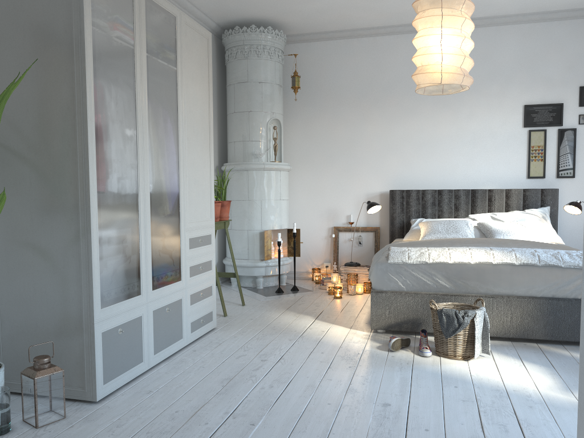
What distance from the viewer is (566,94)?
5.16 m

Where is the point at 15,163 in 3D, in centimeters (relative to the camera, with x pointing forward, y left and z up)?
(248, 136, 32)

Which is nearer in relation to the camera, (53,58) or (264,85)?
(53,58)

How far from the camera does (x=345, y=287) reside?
5432 mm

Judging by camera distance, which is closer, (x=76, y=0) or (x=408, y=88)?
(x=76, y=0)

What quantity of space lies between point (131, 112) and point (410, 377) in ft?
8.35

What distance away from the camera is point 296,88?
18.2 feet

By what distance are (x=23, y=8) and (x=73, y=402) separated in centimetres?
191

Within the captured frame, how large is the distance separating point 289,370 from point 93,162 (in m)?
1.54

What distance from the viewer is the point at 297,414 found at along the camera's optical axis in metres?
2.32

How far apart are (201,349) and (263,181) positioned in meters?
2.41

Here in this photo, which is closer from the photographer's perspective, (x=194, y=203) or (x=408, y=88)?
(x=194, y=203)

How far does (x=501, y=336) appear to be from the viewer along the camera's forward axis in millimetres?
3400

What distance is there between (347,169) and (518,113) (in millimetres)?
1884

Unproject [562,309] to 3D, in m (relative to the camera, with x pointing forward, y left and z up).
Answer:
(3.30, -1.76, -0.53)

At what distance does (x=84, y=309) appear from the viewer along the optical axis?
242cm

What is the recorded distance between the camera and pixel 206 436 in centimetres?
211

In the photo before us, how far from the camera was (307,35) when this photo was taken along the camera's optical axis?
572cm

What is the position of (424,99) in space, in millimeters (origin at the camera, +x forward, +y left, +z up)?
(5527, -1443, 1407)

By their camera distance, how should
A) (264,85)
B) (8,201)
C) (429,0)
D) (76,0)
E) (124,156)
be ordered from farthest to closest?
(264,85), (124,156), (429,0), (8,201), (76,0)

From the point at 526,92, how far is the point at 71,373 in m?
4.97

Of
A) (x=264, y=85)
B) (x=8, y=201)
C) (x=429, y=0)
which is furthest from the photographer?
(x=264, y=85)

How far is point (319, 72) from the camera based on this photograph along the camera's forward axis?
580cm
